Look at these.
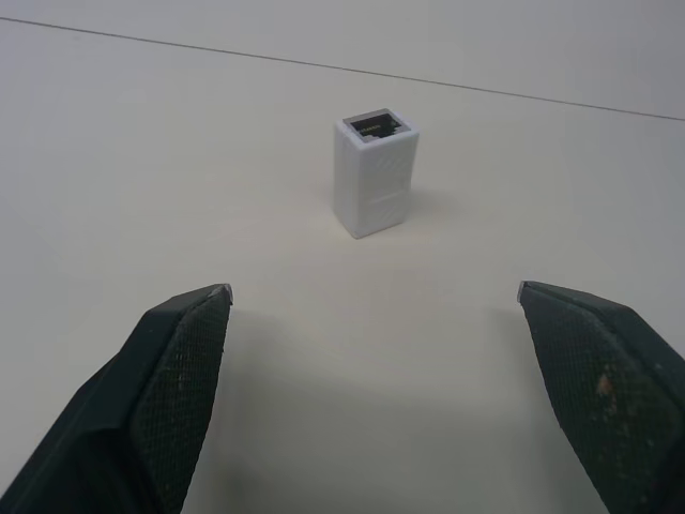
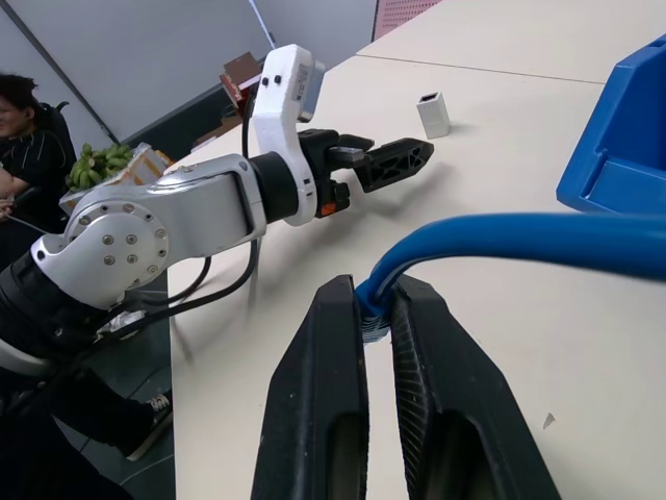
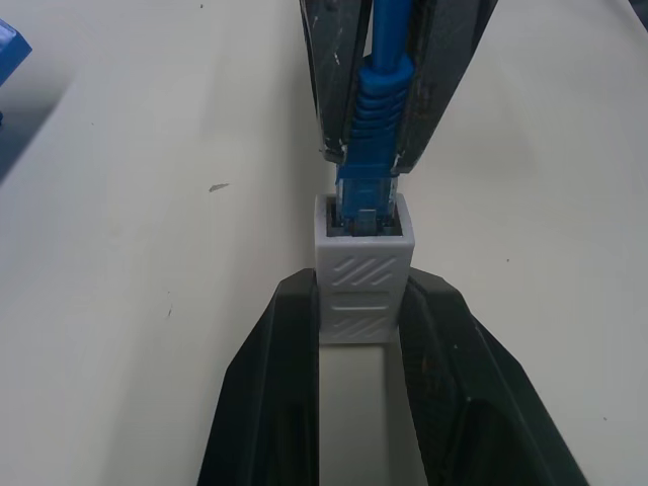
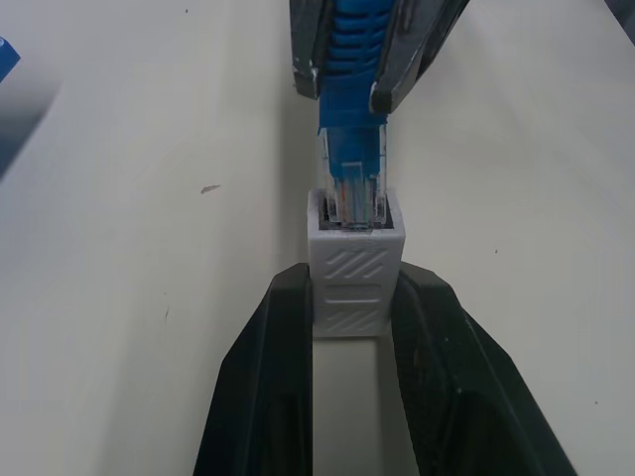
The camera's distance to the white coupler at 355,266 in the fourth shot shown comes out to 8 centimeters.
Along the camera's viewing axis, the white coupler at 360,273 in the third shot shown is 8 centimeters out.
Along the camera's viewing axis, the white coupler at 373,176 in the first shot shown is 12 centimeters out.
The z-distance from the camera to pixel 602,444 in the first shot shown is 7 centimeters.
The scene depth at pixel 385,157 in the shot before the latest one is 7 centimeters.
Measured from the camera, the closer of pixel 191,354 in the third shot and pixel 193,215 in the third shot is pixel 191,354 in the third shot.
